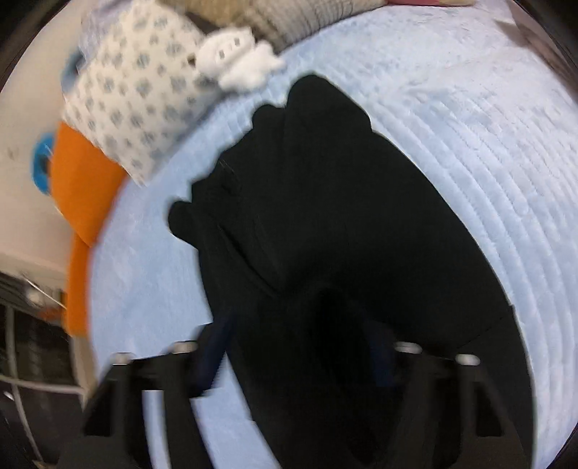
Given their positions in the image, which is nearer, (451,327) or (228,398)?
(451,327)

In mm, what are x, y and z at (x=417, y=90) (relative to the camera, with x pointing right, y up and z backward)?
(122, 156, -150)

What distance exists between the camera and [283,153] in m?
0.18

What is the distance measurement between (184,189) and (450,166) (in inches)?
13.52

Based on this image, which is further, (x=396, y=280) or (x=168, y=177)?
(x=168, y=177)

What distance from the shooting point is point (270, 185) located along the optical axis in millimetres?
180

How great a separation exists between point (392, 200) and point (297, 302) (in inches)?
3.50

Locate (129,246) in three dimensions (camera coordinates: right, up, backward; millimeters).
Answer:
(-365, 8, -408)

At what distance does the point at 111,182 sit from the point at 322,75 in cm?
69.7

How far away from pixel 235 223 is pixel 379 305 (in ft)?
0.45

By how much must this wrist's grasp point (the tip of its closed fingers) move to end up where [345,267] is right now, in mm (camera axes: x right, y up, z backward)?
(33, 24, -3)

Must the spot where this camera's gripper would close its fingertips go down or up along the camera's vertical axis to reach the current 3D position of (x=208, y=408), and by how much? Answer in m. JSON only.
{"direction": "down", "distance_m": 0.150}

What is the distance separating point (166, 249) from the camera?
303 mm

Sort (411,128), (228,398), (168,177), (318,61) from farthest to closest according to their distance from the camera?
(168,177), (318,61), (228,398), (411,128)

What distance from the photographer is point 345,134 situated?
0.15 metres

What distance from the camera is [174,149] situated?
40.4cm

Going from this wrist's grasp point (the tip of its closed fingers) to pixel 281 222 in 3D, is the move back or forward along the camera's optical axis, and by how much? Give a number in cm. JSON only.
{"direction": "forward", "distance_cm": 3.4}

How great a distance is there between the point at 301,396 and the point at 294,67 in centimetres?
39.7

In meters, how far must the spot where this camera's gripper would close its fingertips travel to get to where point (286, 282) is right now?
0.03

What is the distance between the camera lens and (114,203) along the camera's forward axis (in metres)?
0.59

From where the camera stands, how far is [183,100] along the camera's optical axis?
1.079 feet

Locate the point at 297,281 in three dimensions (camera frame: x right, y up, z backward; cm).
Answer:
(0.4, -2.1, -14.8)

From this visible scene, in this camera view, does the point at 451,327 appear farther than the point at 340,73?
No

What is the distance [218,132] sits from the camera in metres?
0.31

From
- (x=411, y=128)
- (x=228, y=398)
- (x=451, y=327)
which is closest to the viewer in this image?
(x=451, y=327)

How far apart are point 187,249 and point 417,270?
261 millimetres

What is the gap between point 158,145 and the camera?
395 millimetres
